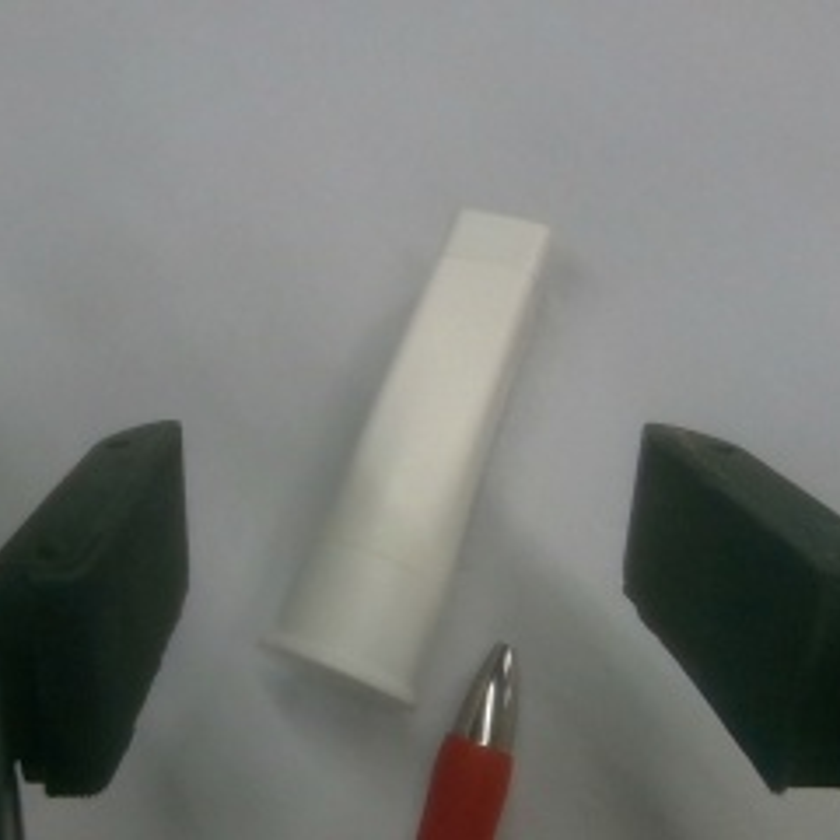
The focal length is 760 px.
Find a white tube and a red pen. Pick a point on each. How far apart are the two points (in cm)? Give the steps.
White tube: pixel (421, 463), depth ≈ 12.6 cm
Red pen: pixel (467, 764), depth ≈ 11.6 cm
Offset in the image plane ≈ 4.6 cm
Depth offset = 12.6 − 11.6 = 1.0 cm
Total distance = √(offset in the image plane² + depth offset²) = √(4.6² + 1.0²) = 4.7 cm
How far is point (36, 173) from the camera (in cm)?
19.5
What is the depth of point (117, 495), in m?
0.078
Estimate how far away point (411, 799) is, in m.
0.123
